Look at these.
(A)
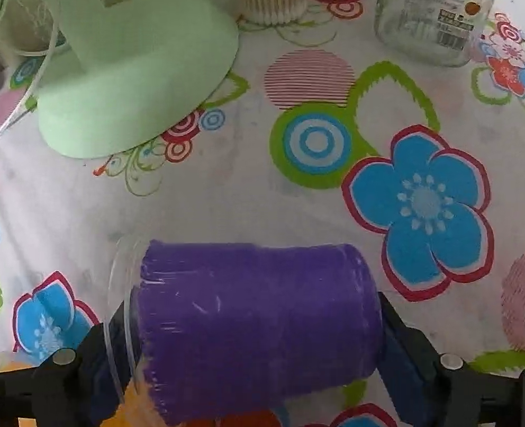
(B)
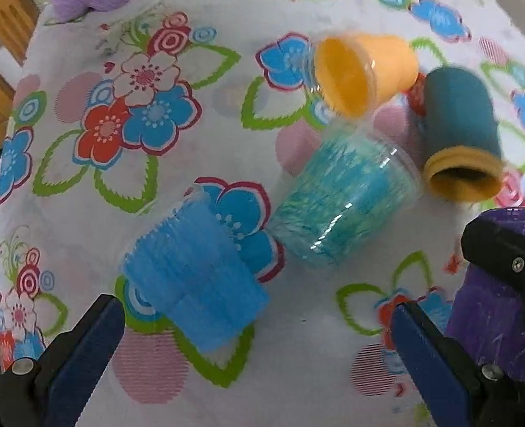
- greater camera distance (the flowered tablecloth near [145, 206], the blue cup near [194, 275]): the flowered tablecloth
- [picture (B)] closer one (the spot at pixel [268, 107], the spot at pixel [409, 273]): the spot at pixel [409, 273]
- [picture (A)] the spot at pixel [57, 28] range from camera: 6.2 inches
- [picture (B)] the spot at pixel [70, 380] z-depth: 2.8 inches
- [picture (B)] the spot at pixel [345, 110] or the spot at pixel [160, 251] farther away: the spot at pixel [345, 110]
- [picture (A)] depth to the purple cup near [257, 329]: 3.3 inches
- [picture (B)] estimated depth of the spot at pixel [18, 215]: 9.4 inches
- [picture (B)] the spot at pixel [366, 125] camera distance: 10.2 inches
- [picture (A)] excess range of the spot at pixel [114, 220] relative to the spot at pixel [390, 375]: 3.5 inches
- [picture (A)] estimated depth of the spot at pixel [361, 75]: 7.4 inches
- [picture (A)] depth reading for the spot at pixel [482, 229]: 5.7 inches
